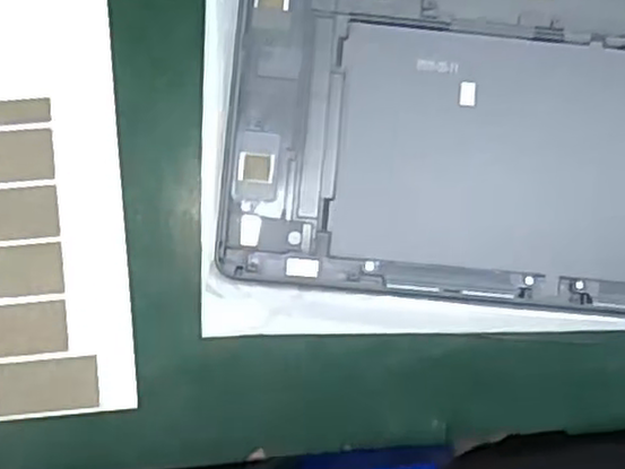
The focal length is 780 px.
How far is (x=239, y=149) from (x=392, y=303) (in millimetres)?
83

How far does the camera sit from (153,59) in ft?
1.00

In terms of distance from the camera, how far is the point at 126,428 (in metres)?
0.29

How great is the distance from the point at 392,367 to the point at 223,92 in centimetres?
12.3

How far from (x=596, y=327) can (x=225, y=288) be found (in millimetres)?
142

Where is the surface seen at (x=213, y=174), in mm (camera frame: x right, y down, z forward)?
(-38, -22, 297)

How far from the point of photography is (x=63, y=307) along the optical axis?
295mm

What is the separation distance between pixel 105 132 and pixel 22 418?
0.367 ft

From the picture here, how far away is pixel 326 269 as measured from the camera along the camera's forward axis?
29.6 cm

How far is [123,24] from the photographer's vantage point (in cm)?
30.6

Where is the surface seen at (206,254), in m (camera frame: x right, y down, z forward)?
(-0.040, 0.008, 0.295)

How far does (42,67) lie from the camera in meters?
0.30

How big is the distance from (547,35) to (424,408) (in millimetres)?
152

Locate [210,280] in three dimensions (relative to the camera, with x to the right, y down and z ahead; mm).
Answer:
(-38, 18, 292)

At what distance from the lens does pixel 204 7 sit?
303 mm

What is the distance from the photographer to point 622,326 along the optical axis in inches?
11.67

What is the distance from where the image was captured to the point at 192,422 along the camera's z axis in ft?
0.96

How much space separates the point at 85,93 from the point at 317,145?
0.09m
